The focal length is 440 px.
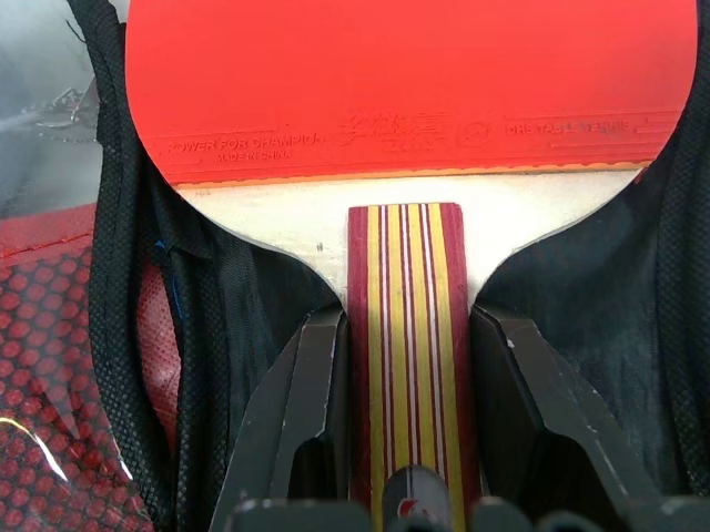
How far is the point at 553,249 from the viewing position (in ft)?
0.37

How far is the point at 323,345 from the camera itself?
0.07 m

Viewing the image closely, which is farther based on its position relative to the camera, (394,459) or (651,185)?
(651,185)

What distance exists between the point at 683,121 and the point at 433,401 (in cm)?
10.4

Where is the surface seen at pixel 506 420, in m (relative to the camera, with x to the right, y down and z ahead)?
(0.025, 0.025, 0.070)

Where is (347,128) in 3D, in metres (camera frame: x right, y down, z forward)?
(0.000, -0.033, 0.105)

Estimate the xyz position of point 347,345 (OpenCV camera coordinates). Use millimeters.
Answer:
(0, 15, 86)

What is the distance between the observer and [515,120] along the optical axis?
0.338ft

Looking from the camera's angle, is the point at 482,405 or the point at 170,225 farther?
the point at 170,225

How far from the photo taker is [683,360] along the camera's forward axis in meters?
0.10

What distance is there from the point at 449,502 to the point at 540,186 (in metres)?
0.07

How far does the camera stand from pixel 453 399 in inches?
3.25

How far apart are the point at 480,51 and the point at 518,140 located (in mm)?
24

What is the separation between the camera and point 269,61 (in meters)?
0.11

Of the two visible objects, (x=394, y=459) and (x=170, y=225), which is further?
(x=170, y=225)

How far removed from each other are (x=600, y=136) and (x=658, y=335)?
0.162 ft

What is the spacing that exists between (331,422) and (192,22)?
10.4 cm

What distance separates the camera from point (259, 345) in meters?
0.11

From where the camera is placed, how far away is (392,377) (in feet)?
0.27

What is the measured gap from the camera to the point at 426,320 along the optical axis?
84 millimetres

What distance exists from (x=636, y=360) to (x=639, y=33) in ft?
0.26
